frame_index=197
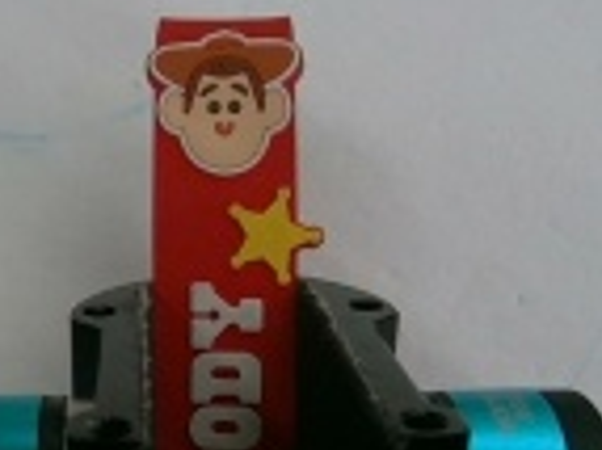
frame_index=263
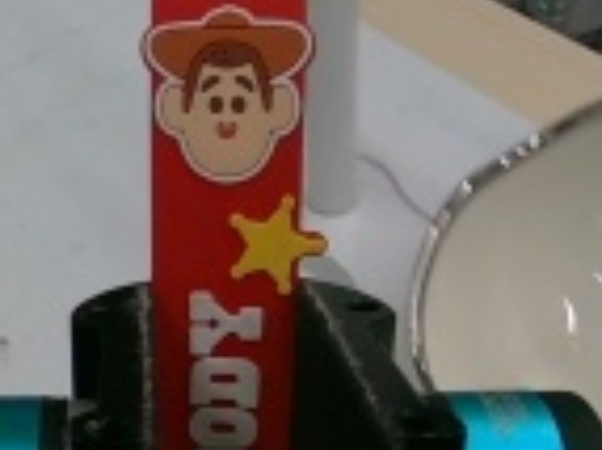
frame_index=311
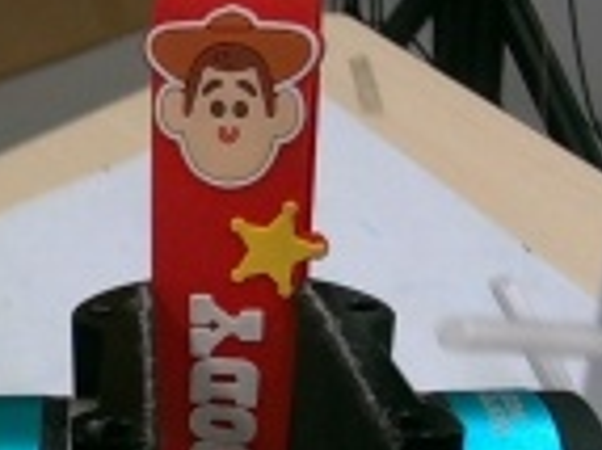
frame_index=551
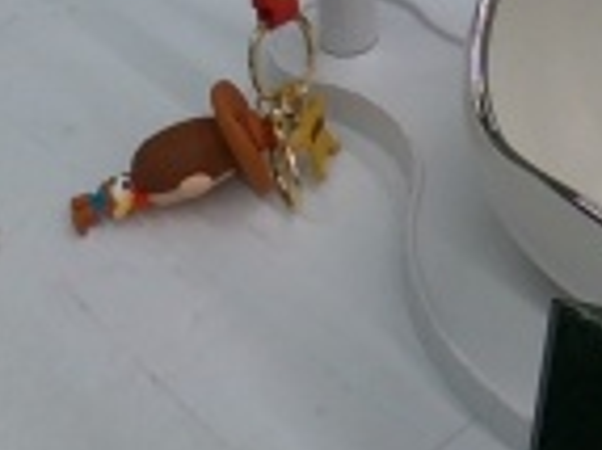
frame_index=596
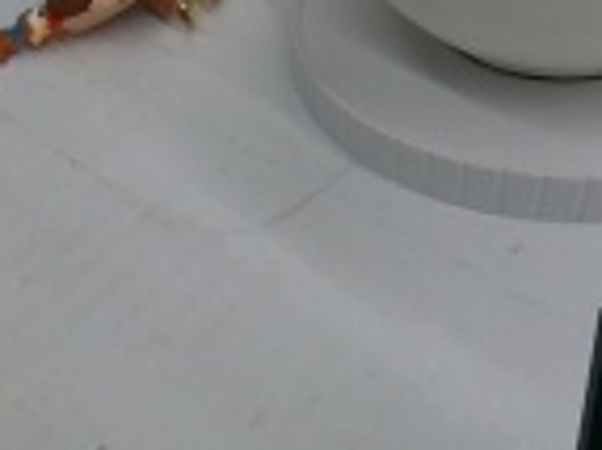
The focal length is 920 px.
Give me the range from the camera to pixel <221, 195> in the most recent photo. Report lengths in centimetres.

About 27.3 centimeters.

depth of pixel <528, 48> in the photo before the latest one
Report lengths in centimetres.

About 24.6 centimeters.

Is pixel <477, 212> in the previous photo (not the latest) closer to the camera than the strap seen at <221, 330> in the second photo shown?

No.

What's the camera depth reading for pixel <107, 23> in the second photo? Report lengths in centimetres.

About 50.6 centimeters.

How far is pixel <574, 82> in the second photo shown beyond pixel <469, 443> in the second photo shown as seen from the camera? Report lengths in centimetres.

About 38.7 centimeters.

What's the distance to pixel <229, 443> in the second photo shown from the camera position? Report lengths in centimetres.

About 10.8 centimeters.

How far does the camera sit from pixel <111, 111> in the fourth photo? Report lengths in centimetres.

About 35.2 centimeters.

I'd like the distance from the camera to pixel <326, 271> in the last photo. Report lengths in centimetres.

About 25.0 centimeters.

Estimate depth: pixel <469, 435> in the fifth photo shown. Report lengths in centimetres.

About 21.2 centimeters.

